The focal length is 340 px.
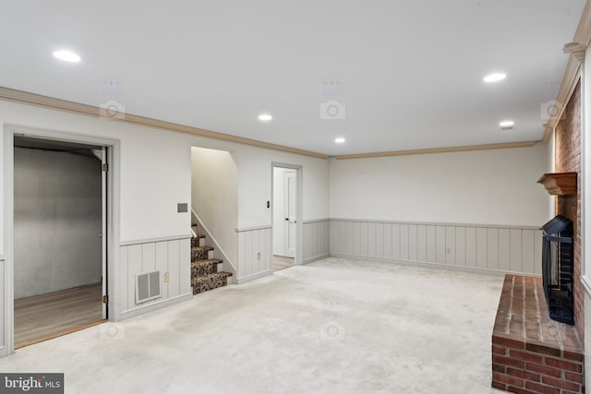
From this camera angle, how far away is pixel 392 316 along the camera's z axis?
12.8 feet

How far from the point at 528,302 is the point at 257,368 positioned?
2.58m

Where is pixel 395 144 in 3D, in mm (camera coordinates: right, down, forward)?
(1720, -904, 5891)

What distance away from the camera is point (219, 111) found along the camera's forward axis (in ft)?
12.1

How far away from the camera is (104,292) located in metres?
3.84

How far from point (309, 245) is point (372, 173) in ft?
6.62

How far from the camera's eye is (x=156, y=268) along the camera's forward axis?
165 inches

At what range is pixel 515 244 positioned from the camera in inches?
227

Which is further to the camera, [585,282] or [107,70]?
[107,70]

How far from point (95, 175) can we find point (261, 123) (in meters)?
3.05

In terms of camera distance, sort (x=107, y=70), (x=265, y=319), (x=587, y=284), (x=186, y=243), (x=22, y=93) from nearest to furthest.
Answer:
(x=587, y=284) < (x=107, y=70) < (x=22, y=93) < (x=265, y=319) < (x=186, y=243)

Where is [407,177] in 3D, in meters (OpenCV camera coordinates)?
(2.22, -0.38, 6.80)

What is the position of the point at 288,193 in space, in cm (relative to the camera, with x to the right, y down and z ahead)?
(-15, -8, 764)

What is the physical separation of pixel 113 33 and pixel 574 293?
364cm

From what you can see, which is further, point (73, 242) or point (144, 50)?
point (73, 242)

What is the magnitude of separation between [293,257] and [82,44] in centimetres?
612

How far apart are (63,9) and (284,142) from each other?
4.16 m

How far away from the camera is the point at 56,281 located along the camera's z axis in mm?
4887

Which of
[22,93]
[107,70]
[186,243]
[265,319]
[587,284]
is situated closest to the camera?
[587,284]

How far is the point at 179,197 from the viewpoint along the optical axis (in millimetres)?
4484

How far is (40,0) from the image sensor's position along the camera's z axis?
1595 millimetres

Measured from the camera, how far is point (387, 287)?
517 centimetres

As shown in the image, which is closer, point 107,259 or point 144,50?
point 144,50
